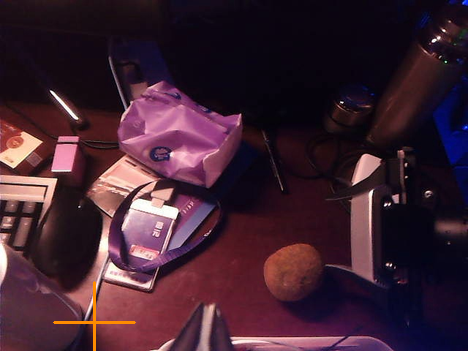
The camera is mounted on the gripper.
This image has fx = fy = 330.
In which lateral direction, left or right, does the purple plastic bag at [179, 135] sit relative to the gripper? Left
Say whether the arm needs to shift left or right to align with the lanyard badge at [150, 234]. Left
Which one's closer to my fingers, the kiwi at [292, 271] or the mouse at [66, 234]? The kiwi
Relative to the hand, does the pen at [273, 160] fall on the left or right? Right
